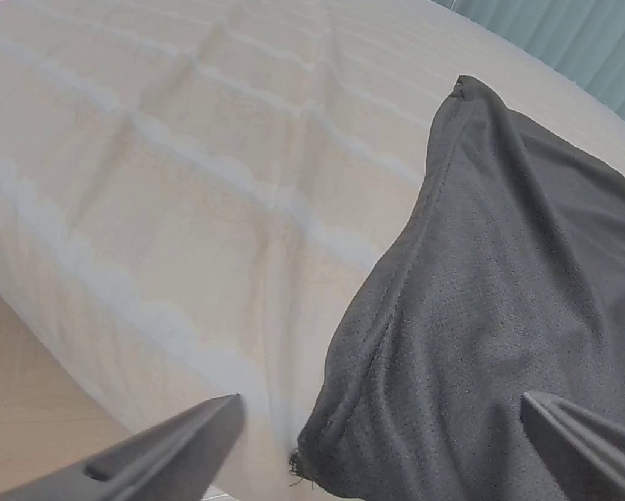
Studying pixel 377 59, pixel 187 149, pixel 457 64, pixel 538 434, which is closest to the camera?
pixel 538 434

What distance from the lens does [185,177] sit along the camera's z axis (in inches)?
5.91

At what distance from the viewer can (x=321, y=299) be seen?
0.125m

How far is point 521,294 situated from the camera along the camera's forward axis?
0.134 m

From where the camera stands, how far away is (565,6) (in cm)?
87.6

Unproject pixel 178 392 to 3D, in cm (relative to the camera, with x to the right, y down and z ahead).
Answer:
(-5.0, 5.1, 10.7)

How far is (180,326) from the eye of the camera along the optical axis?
11.3 cm

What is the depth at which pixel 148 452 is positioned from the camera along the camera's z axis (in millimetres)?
63

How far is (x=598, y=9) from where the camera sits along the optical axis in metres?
0.788

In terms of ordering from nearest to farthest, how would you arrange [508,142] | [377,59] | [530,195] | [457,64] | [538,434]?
[538,434]
[530,195]
[508,142]
[377,59]
[457,64]

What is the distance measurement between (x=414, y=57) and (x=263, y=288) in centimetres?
37.2

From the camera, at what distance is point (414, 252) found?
0.453 ft

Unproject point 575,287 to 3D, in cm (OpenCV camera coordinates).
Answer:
(15.4, 2.3, 14.3)

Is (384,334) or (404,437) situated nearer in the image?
(404,437)

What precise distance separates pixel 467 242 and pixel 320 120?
0.391 feet

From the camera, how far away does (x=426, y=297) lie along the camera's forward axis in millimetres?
126

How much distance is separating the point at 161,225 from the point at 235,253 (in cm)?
3.6

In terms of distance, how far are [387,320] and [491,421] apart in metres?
0.057

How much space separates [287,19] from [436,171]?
28.6 cm

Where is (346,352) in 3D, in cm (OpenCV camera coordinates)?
(1.1, 3.7, 11.0)

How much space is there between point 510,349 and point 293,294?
0.096 m

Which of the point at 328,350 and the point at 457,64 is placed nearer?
the point at 328,350
